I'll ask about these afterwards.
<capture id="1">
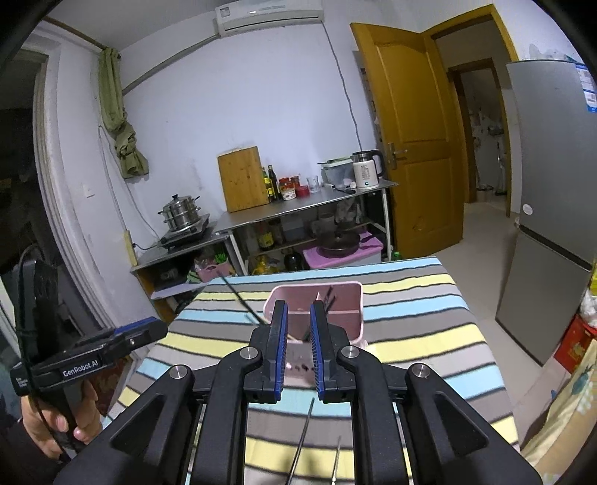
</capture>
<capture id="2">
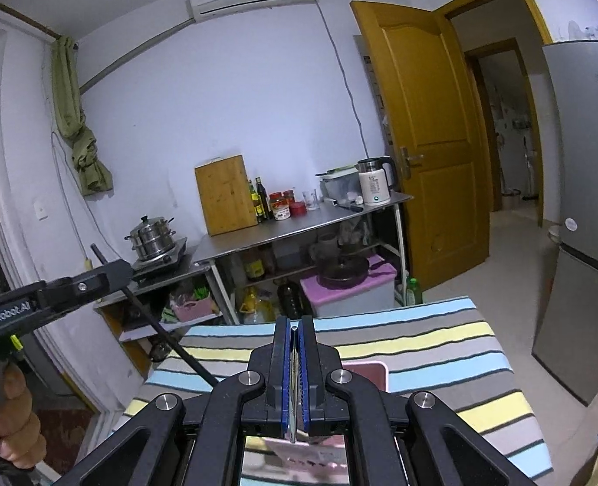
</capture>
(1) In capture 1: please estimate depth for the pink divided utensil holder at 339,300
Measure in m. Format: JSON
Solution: {"result_m": 0.36}
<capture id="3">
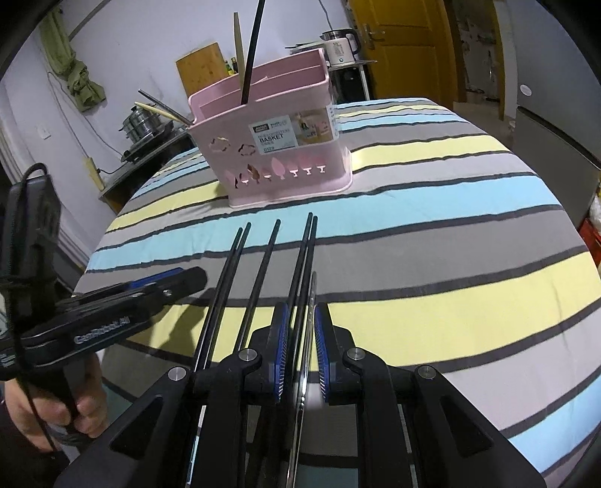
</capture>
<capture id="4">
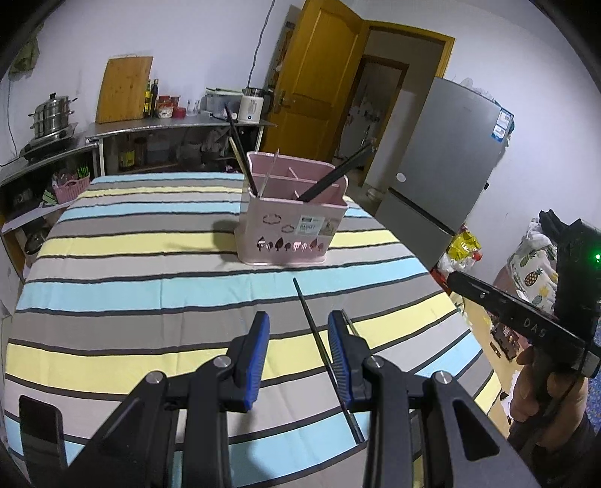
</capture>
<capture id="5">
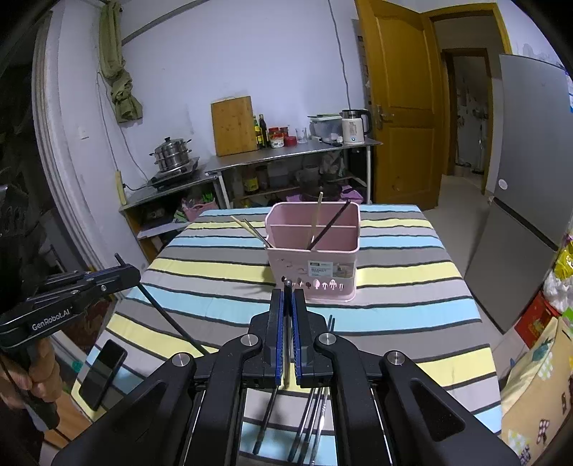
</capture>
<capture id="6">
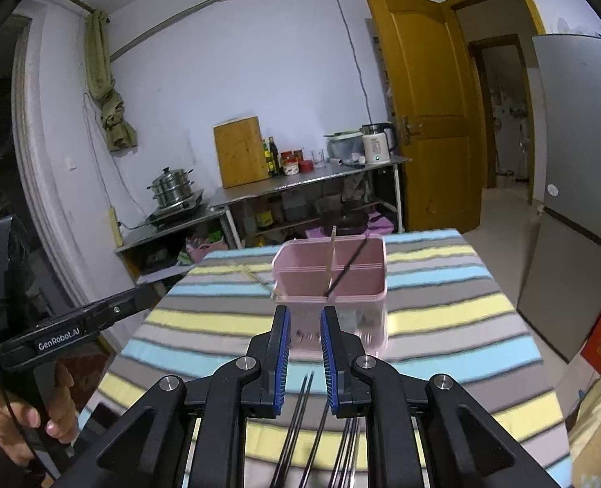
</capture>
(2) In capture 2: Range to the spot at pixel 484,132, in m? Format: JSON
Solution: {"result_m": 2.35}
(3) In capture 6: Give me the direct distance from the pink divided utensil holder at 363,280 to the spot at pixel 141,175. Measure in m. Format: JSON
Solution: {"result_m": 1.80}
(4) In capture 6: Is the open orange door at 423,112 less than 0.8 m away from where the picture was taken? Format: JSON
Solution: {"result": false}
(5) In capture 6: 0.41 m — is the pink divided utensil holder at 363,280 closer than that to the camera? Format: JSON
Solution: {"result": true}
